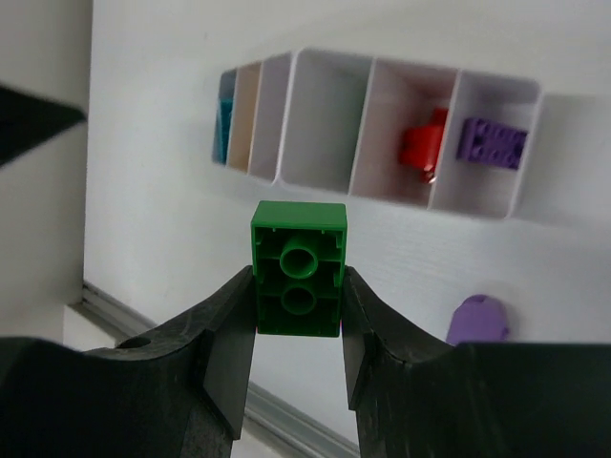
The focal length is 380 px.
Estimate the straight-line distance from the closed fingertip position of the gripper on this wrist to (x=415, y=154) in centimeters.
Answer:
17.9

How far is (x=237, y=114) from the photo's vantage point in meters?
0.35

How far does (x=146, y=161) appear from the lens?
0.58m

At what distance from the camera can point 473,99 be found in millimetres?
269

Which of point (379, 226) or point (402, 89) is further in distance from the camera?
point (379, 226)

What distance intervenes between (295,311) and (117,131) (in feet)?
2.02

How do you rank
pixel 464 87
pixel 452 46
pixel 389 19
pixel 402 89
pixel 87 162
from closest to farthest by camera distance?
pixel 464 87 → pixel 402 89 → pixel 452 46 → pixel 389 19 → pixel 87 162

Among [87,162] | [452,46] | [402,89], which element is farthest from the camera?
[87,162]

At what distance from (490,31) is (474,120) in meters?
0.10

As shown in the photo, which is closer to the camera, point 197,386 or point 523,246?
point 197,386

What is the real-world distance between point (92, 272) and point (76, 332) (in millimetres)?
140

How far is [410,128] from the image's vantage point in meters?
0.32

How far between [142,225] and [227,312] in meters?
0.57

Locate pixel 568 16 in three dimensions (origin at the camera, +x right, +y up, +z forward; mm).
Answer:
(189, 156, 276)

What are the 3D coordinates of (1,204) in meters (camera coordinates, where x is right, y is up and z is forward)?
(-0.541, 0.037, 0.641)

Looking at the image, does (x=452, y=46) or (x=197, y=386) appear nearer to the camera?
(x=197, y=386)

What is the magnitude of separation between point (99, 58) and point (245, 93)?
0.45 metres

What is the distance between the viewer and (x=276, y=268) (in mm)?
137

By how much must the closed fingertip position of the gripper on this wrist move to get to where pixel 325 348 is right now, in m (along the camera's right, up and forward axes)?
(0.018, -0.119, 0.272)

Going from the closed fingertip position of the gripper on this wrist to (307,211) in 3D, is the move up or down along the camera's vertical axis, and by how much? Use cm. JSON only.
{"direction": "up", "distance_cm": 2.4}

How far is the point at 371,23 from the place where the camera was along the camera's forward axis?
0.36 m

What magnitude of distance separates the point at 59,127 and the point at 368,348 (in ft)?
1.05

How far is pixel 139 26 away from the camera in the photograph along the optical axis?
0.57m

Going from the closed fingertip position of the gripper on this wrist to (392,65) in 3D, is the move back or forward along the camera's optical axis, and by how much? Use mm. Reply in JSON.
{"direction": "forward", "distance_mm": 102}

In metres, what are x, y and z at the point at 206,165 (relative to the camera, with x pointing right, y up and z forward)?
(-0.145, 0.082, 0.506)

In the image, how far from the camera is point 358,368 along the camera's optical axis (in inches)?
3.33

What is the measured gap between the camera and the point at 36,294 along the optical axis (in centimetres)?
71.7
